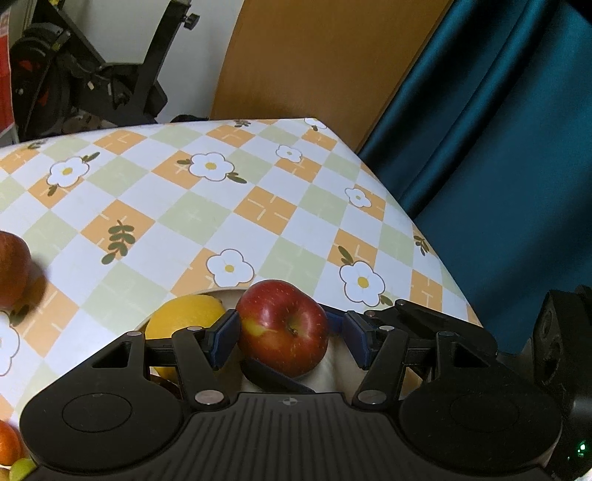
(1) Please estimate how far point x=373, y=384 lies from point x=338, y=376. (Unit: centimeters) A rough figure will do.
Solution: roughly 15cm
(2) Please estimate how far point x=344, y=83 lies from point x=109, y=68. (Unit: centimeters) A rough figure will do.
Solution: roughly 60cm
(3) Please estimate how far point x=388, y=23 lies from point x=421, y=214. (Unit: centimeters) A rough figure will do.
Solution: roughly 34cm
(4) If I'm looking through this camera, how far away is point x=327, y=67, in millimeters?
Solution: roughly 400mm
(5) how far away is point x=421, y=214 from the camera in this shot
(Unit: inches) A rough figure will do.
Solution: roughly 18in
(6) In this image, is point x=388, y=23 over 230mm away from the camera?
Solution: yes
